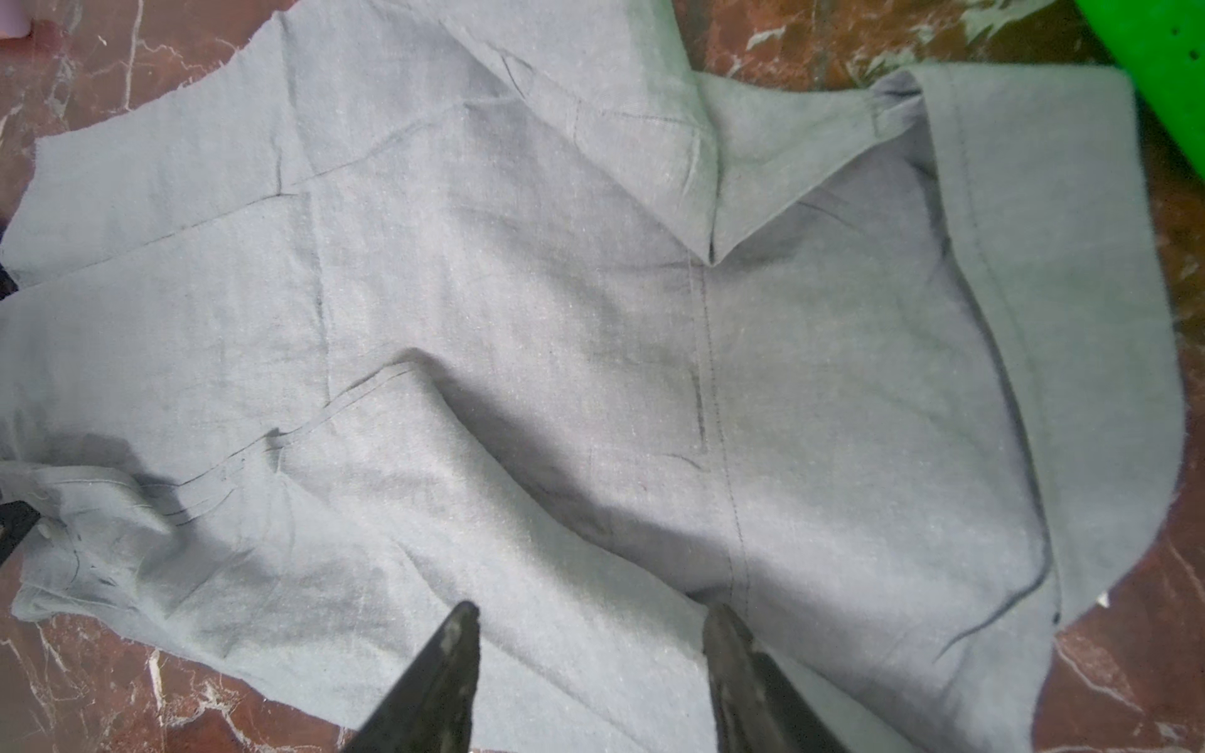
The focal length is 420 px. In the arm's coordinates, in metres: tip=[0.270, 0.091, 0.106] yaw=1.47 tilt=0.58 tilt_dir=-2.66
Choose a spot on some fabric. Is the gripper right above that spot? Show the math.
Fabric: pixel (533, 322)
Where the gripper would land: (651, 512)
Error right in the image ~ -0.051 m
Error up in the image ~ 0.074 m
Image right, in the arm's axes = (cos(yaw), sin(yaw)) = (cos(1.47), sin(1.47)) = (0.101, 0.995)
Image up, in the arm's axes = (-sin(yaw), cos(yaw)) = (-0.995, 0.101)
Move = error right * image right + error up * image up = -0.051 * (0.101, 0.995) + 0.074 * (-0.995, 0.101) = (-0.079, -0.043) m
Target = tip + move = (0.270, 0.091) + (-0.079, -0.043) = (0.191, 0.048) m
Length of the move = sqrt((-0.079)**2 + (-0.043)**2) = 0.090 m
Lined up (within 0.02 m)? 0.090 >= 0.02, so no
